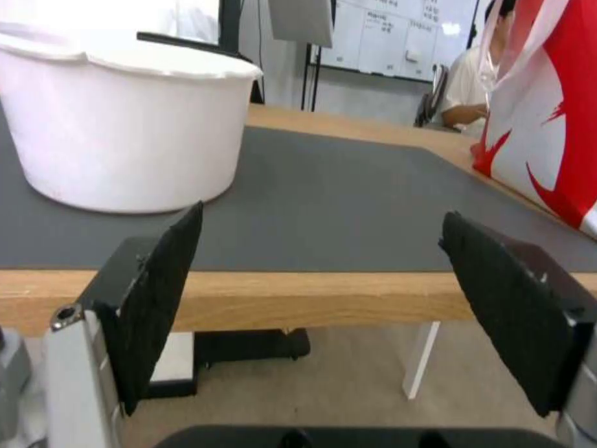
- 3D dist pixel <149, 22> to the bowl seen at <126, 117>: 61.6 centimetres
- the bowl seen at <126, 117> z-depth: 23.0 centimetres
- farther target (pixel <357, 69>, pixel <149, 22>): pixel <357, 69>
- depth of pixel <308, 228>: 30.6 centimetres
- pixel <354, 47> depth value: 282.5 centimetres
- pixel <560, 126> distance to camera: 39.8 centimetres
